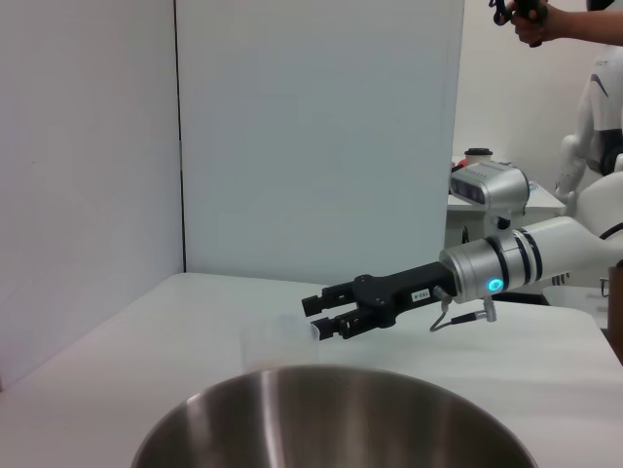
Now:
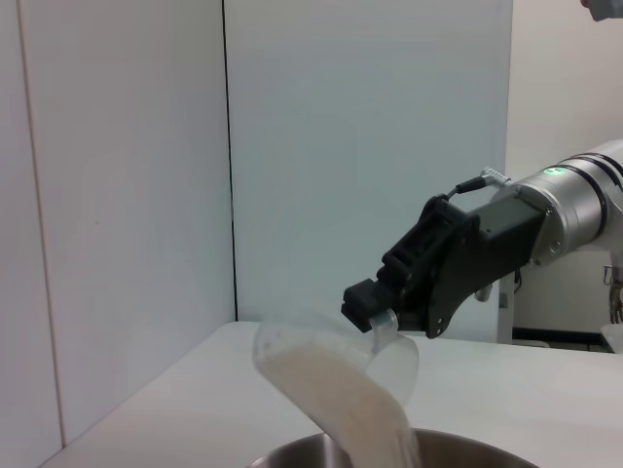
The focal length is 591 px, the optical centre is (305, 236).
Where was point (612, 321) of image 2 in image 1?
[554, 283]
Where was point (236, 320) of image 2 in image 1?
[183, 271]
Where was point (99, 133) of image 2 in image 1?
[35, 68]
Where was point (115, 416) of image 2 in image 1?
[55, 362]
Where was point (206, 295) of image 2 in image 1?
[153, 246]
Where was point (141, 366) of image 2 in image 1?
[83, 313]
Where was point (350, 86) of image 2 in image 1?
[302, 34]
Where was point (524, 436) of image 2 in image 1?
[458, 378]
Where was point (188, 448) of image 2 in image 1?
[129, 392]
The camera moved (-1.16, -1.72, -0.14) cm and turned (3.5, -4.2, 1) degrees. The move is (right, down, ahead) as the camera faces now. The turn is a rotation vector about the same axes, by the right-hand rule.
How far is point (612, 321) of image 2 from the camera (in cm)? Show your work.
In image 1: (554, 283)
Lens distortion: small
Without the rotation = (554, 283) rotated by (-3.5, 4.2, -1) degrees = (610, 317)
Shift in y = 317 - 321 = -4 px, too small to triangulate
Estimated depth: about 240.0 cm
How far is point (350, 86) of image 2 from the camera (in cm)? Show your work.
In image 1: (302, 34)
Lens distortion: small
Without the rotation = (302, 34) rotated by (-3.5, 4.2, -1) degrees = (342, 73)
Shift in y = 73 - 86 = -13 px
Pixels from centre = 73 - 236 = -163 px
Depth = (focal length * move down - pixels from centre * move ahead) / shift = (591 * (-1.72) - (-163) * (-0.14)) / (-13) = (-1016.52 - 22.82) / (-13) = -1039.34 / (-13) = 79.9 cm
